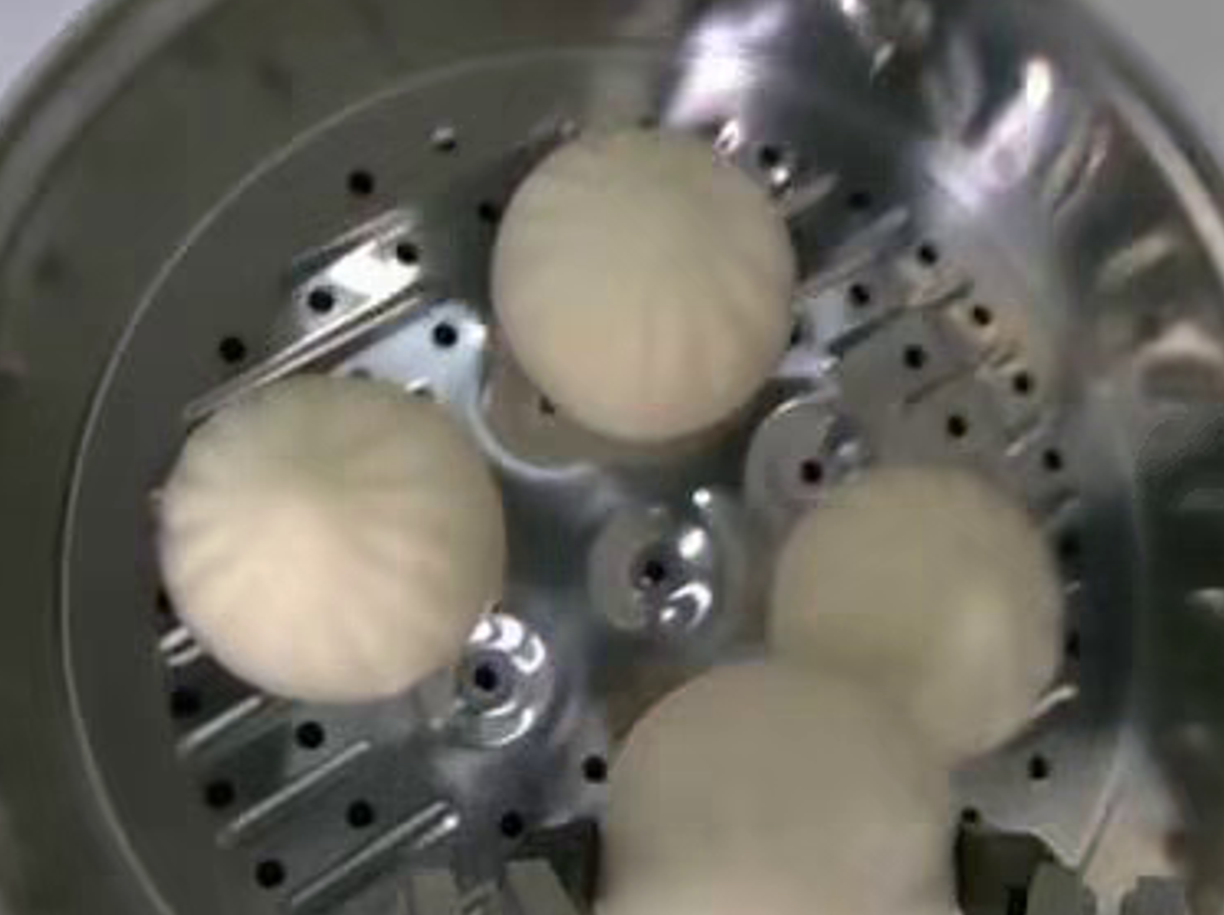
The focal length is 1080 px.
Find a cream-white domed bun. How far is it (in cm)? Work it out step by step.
Location: (329, 500)
Edges: (159, 539), (503, 539)
Apparent span = 503 − 159 = 344 px
Real span ≈ 7.3 cm
Distance from the camera = focal length × real span / apparent span = 1080 × 7.3 / 344 = 22.9 cm
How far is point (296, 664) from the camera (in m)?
0.231
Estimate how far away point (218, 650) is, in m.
0.235
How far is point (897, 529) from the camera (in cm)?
25.6
